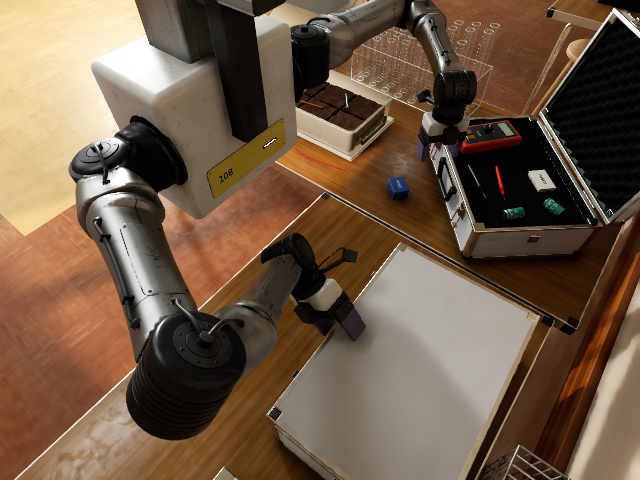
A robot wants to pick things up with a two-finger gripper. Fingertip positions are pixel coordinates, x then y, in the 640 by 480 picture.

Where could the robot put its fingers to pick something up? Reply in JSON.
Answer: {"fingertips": [[385, 192], [410, 191]]}

